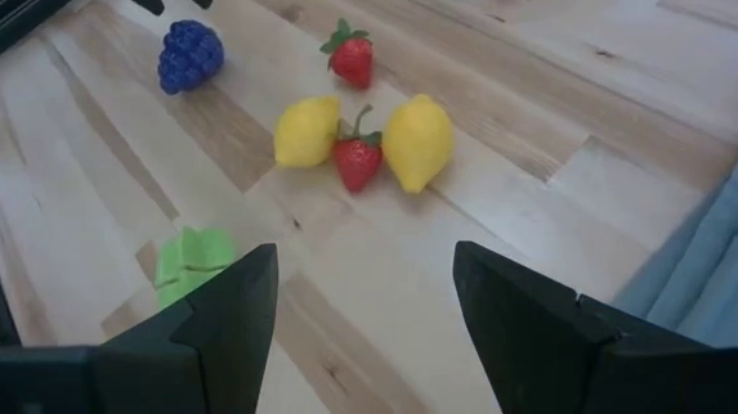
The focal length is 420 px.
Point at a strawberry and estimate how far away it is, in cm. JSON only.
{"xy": [347, 46], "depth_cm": 30.2}
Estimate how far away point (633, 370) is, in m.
0.051
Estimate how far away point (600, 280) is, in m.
0.215
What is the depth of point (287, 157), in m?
0.272
